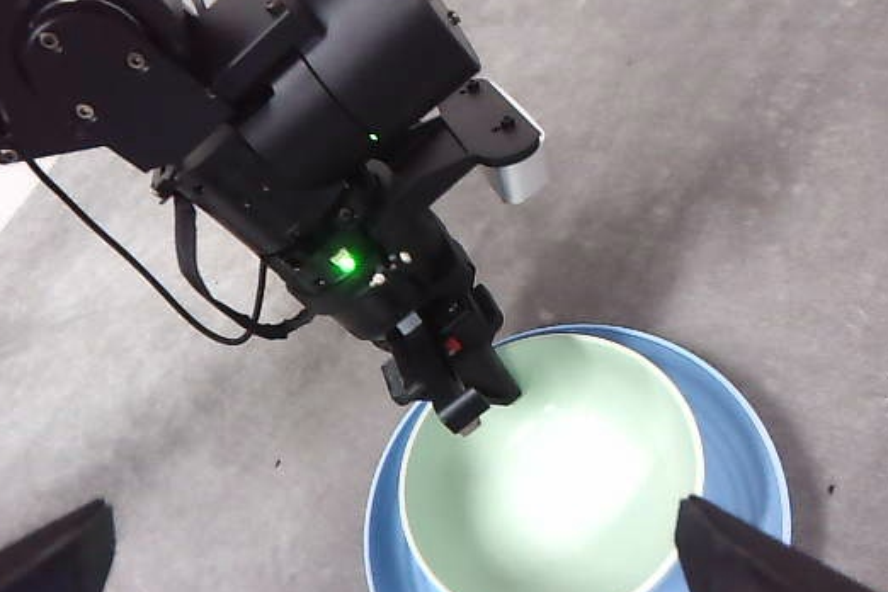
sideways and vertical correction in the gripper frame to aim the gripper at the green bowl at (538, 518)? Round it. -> right by 7 cm and down by 15 cm
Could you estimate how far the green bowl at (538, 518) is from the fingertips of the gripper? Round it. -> 27 cm
